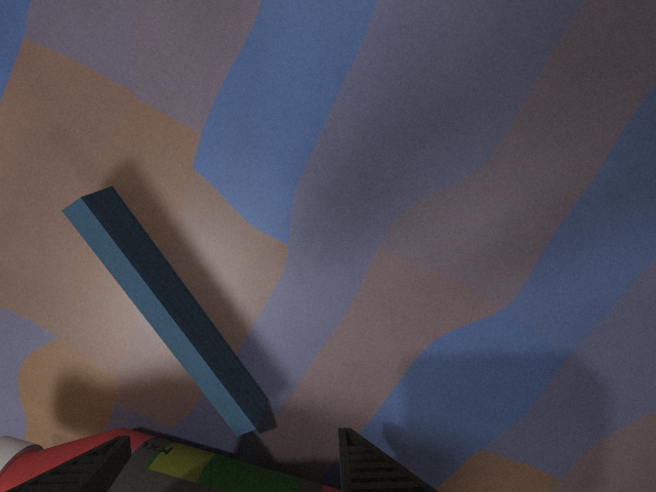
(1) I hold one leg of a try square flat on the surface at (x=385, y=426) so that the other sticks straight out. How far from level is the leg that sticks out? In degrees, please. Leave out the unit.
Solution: 90
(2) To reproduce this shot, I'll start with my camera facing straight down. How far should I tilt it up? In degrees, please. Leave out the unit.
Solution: 23
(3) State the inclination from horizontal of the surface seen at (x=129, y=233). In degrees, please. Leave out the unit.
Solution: 90
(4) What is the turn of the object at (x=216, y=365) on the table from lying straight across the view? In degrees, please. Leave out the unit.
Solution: 59
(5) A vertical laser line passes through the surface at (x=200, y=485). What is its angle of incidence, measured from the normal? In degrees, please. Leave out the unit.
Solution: 88
